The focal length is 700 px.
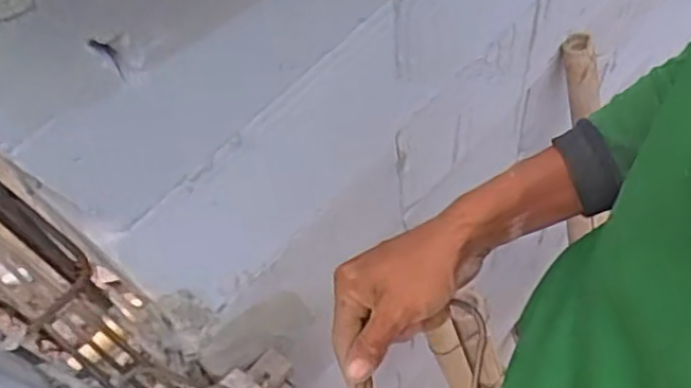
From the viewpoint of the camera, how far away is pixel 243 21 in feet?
1.634

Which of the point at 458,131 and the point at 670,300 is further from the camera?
the point at 458,131

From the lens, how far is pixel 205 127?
53.7 cm

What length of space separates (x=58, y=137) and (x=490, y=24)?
51.5 centimetres

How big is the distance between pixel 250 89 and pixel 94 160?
124 millimetres

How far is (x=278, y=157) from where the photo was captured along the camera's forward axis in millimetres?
630

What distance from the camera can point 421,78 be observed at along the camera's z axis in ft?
2.460

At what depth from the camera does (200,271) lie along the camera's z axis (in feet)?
2.104

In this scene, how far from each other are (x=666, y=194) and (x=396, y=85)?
44.0 cm

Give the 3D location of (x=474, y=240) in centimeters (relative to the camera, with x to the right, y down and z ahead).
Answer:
(9.1, 3.2, 49.0)

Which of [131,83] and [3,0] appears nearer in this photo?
[3,0]

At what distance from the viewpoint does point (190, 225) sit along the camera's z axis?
59.0cm

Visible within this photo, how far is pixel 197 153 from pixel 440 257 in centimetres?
19.4

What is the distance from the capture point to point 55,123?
439 mm

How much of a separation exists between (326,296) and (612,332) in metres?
0.559

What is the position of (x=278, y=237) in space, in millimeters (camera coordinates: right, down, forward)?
(-62, 45, 714)

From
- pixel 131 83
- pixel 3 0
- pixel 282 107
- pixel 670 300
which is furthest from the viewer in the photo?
pixel 282 107

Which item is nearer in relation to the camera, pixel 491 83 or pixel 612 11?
pixel 491 83

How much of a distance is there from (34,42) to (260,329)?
0.472 m

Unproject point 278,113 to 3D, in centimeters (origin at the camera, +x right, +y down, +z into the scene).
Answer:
(-4.9, -6.2, 59.0)

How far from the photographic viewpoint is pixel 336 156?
705 mm

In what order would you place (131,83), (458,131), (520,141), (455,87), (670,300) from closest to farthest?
(670,300), (131,83), (455,87), (458,131), (520,141)

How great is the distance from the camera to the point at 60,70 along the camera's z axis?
0.422 meters
